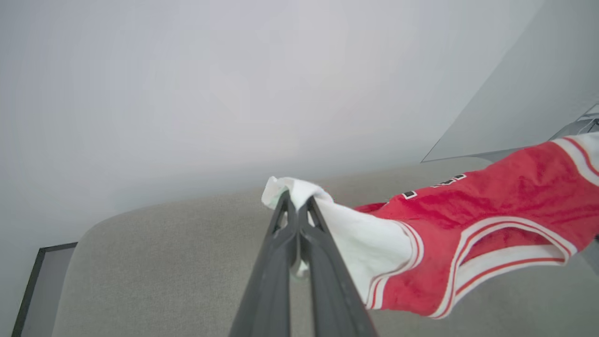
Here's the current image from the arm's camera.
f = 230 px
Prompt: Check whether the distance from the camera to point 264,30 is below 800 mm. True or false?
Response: true

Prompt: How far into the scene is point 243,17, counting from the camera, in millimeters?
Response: I'd say 353 mm.

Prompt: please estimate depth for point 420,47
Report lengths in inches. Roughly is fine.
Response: Roughly 17 in from the viewpoint.

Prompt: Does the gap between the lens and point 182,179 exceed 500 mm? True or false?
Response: true

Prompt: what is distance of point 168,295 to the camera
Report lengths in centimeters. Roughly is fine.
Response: Roughly 37 cm.

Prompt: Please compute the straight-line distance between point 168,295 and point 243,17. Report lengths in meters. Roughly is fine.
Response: 0.46 m or so.

